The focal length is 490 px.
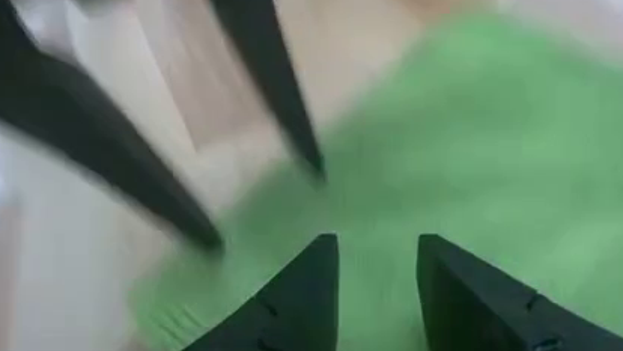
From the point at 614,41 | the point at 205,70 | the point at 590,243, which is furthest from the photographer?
the point at 205,70

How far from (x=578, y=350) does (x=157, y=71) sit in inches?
10.52

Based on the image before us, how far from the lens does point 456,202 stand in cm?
15.6

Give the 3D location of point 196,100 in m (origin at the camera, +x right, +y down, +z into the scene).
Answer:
(-0.059, -0.039, 0.253)

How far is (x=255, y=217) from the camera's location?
178mm

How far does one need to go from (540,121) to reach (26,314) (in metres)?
0.194

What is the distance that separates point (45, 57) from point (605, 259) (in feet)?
0.495

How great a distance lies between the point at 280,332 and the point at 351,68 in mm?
200

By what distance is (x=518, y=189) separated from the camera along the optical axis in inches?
6.10

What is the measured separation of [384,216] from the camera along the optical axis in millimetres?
158

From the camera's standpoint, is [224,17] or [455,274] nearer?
[455,274]

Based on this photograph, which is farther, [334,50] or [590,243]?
[334,50]

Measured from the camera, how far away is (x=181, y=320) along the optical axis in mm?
155

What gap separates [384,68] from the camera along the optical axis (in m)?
0.241

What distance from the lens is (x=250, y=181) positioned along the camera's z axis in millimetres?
198

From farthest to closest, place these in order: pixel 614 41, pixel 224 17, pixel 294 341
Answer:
pixel 614 41 → pixel 224 17 → pixel 294 341

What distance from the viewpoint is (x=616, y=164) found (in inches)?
6.05

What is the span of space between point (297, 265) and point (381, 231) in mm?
72

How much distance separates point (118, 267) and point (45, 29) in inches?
10.23

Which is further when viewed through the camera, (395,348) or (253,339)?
(395,348)

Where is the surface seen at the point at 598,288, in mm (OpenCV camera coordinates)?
(77, 30, 128)

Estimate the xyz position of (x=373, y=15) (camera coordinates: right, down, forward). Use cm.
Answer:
(3.7, -9.3, 28.3)

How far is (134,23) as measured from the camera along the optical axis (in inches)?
13.32
